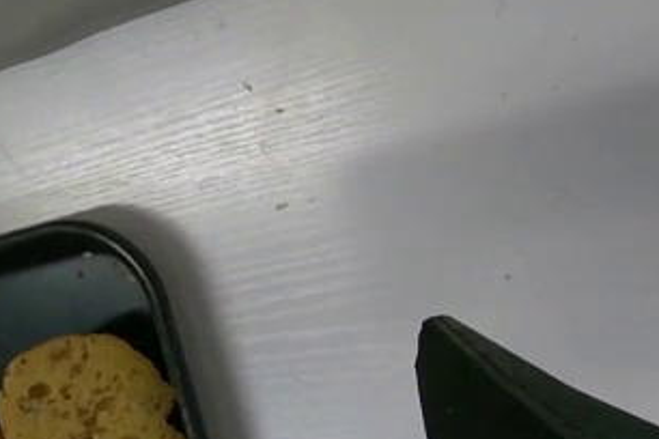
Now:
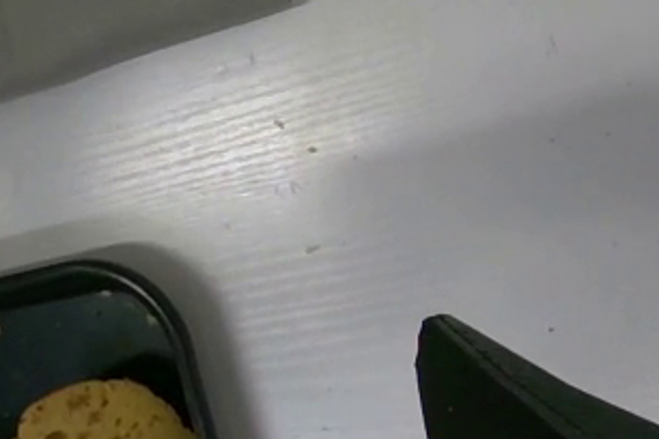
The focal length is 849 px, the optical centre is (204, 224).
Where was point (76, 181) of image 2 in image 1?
[58, 148]
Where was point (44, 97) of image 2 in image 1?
[26, 68]
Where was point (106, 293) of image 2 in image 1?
[88, 254]
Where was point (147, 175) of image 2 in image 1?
[125, 140]
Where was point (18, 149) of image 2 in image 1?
[2, 119]
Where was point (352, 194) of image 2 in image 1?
[317, 152]
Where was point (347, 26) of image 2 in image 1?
out of view
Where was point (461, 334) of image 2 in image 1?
on the gripper
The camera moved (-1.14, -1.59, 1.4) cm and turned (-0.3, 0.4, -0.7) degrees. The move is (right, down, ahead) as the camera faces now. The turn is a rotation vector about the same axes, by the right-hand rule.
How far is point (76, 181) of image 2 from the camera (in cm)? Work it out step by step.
In image 1: (58, 148)
Lens distortion: small
Corrected for the turn = (58, 148) rotated by (0.3, -0.4, 0.7) degrees = (53, 142)
Parallax in y = 142 - 181 = -39 px
Pixels from centre = 142 - 224 = -82 px
Depth = (focal length * move down - pixels from centre * move ahead) / parallax = (849 * (-1.59) - (-82) * 1.4) / (-39) = (-1349.91 - (-114.8)) / (-39) = -1235.11 / (-39) = 31.7 cm
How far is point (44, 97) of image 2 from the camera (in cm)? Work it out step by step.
In image 1: (26, 68)
Lens distortion: small
Corrected for the turn = (26, 68) rotated by (0.3, -0.4, 0.7) degrees = (22, 61)
Parallax in y = 61 - 97 = -36 px
Pixels from centre = 61 - 224 = -163 px
Depth = (focal length * move down - pixels from centre * move ahead) / parallax = (849 * (-1.59) - (-163) * 1.4) / (-36) = (-1349.91 - (-228.2)) / (-36) = -1121.71 / (-36) = 31.2 cm
